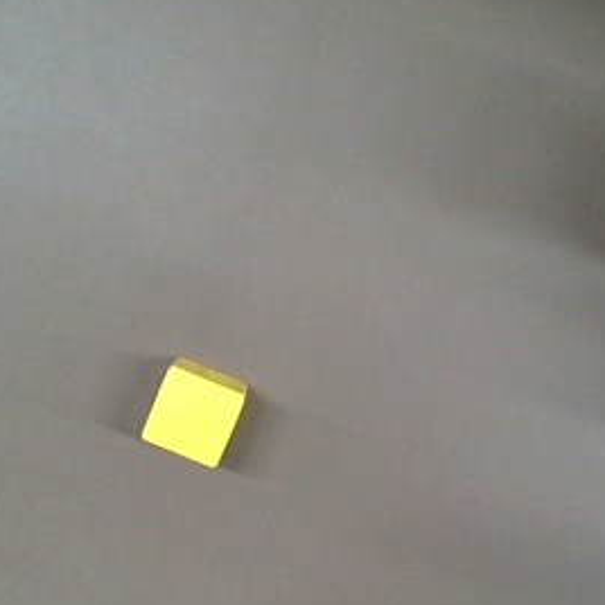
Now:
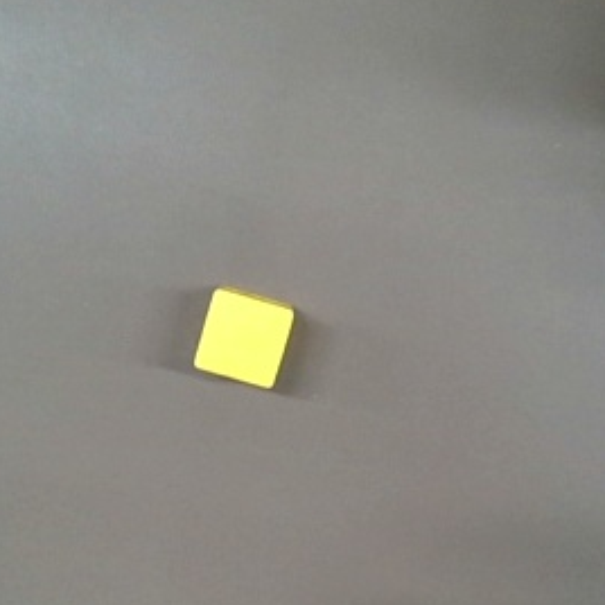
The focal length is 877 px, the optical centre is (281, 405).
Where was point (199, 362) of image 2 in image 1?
[147, 434]
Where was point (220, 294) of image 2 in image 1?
[175, 369]
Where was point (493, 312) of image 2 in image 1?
[444, 414]
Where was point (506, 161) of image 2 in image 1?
[473, 269]
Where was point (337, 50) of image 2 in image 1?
[319, 142]
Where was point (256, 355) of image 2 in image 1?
[203, 433]
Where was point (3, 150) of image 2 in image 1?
out of view
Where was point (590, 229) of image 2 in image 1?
[548, 343]
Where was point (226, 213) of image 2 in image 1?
[193, 287]
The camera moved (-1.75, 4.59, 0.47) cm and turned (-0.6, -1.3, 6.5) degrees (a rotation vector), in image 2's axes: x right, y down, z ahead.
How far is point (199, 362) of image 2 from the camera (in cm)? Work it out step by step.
Match in image 1: (147, 434)
Lens distortion: small
Without the rotation = (147, 434) rotated by (0.6, 1.3, -6.5) degrees = (171, 439)
Parallax in y = 439 - 362 = 77 px
Pixels from centre = 439 - 405 = 34 px
Depth = (focal length · move down - pixels from centre · move ahead) / parallax = (877 · 4.59 - 34 · 0.47) / 77 = (4025.43 - 15.98) / 77 = 4009.45 / 77 = 52.1 cm
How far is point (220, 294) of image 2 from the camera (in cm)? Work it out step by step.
Match in image 1: (175, 369)
Lens distortion: small
Without the rotation = (175, 369) rotated by (0.6, 1.3, -6.5) degrees = (191, 371)
Parallax in y = 371 - 294 = 77 px
Pixels from centre = 371 - 405 = -34 px
Depth = (focal length · move down - pixels from centre · move ahead) / parallax = (877 · 4.59 - (-34) · 0.47) / 77 = (4025.43 - (-15.98)) / 77 = 4041.41 / 77 = 52.5 cm
